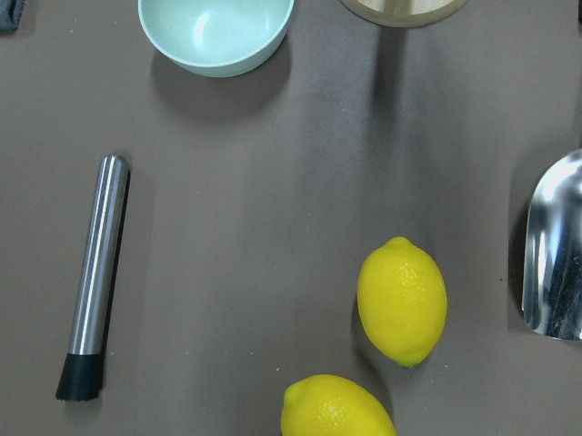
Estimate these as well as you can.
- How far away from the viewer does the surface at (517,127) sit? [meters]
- roughly 0.366 m
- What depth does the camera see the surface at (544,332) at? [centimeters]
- roughly 32.9 cm
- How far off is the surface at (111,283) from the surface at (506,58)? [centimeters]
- roughly 40.7 cm
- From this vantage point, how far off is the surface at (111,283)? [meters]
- roughly 0.371 m
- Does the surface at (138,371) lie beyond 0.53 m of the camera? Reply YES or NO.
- NO
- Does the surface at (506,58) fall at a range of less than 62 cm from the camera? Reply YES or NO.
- YES
